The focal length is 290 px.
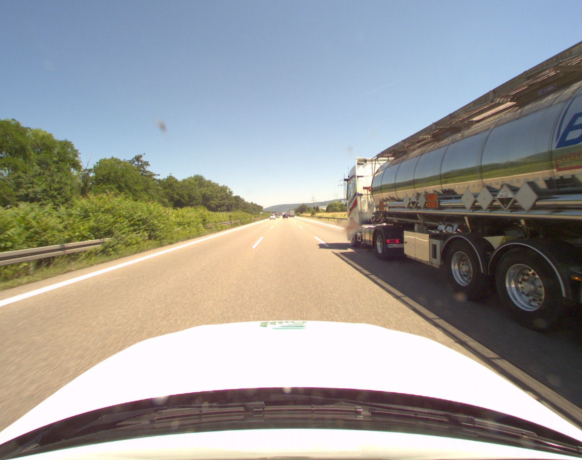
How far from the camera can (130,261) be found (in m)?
9.71

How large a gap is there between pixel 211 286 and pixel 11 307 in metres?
3.38

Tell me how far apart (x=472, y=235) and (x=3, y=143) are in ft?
178

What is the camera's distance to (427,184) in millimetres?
6699

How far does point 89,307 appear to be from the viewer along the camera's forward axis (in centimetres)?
487

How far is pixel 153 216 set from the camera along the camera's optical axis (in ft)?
44.7

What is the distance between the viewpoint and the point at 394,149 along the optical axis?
910 centimetres

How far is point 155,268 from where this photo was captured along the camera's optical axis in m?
8.45

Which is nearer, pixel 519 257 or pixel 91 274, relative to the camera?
pixel 519 257

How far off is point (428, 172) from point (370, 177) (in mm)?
5075

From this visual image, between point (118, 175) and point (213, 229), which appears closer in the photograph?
point (213, 229)

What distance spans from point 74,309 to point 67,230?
5.70 meters

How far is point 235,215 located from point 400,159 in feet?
113

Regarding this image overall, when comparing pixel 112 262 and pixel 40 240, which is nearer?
pixel 40 240

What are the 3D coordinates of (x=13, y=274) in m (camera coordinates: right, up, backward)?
(-6.72, -1.05, -6.83)

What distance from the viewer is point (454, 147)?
5.74 meters

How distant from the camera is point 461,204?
5365 mm

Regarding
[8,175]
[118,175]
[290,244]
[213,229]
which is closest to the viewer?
[290,244]

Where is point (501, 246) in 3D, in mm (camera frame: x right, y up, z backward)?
(3021, -221, -4343)

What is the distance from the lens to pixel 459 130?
20.5ft

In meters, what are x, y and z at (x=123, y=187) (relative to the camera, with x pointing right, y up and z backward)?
(-33.42, 8.46, -56.10)

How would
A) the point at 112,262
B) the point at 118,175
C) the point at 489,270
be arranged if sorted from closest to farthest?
the point at 489,270
the point at 112,262
the point at 118,175

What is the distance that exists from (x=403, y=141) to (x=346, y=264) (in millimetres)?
3858
